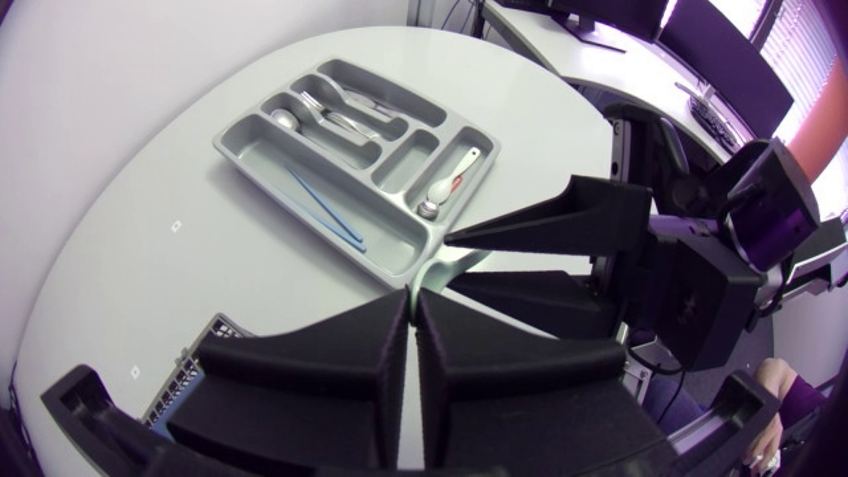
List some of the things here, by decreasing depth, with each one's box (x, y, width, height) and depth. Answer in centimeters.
metal fork: [299, 91, 81, 48], 47.1 cm
metal spoon: [270, 109, 29, 22], 44.5 cm
blue tweezers: [286, 166, 81, 87], 38.0 cm
gray cutlery tray: [213, 60, 287, 229], 36.8 cm

